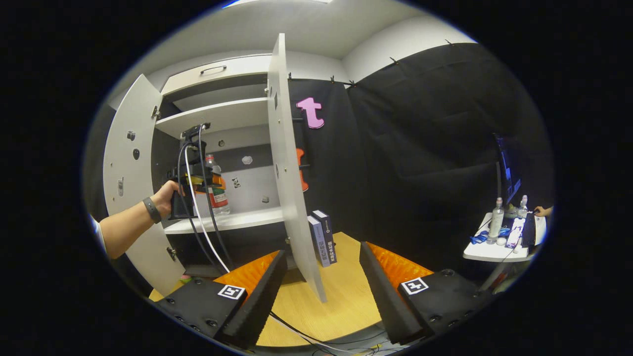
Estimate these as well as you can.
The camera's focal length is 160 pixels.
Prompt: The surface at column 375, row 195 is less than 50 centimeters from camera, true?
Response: nope

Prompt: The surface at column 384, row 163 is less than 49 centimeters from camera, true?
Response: nope

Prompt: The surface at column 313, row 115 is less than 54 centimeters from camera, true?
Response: nope

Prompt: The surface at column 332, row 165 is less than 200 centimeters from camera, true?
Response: yep

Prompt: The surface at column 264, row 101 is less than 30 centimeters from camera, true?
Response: nope

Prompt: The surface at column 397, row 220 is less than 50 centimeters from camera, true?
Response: nope

